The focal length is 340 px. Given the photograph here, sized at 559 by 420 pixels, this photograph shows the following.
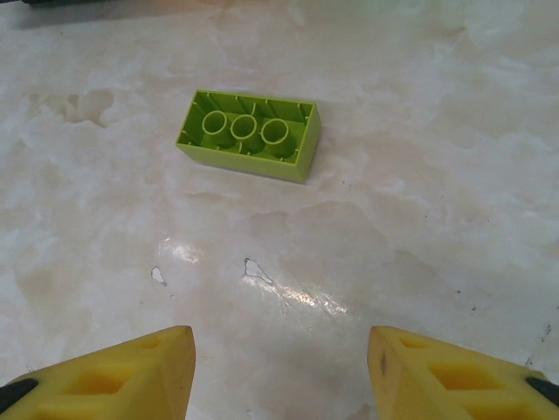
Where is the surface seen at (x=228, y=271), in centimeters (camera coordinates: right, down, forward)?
(-2.5, 2.8, 16.7)

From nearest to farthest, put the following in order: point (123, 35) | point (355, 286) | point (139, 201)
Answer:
point (355, 286) < point (139, 201) < point (123, 35)

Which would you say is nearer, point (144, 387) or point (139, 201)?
point (144, 387)

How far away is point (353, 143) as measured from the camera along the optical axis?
6.63 inches

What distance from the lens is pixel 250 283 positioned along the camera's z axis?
0.16 meters

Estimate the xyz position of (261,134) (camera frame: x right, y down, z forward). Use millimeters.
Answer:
(-8, -36, 158)

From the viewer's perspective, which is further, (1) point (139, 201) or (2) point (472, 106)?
(1) point (139, 201)

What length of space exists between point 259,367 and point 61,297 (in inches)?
4.70

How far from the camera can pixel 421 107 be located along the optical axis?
165 millimetres

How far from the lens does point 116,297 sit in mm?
179

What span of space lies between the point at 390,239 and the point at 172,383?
108mm

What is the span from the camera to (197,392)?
0.15m

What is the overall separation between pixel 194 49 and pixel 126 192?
98mm

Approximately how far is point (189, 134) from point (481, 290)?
148 millimetres

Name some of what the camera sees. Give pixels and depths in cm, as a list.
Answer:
- bench [437,175]: 15.4 cm
- rectangular lime-green brick [249,136]: 15.8 cm

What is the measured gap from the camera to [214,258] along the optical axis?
0.17m

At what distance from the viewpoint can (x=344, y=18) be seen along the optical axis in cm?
19.1

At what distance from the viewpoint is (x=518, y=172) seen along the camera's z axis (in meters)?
0.14
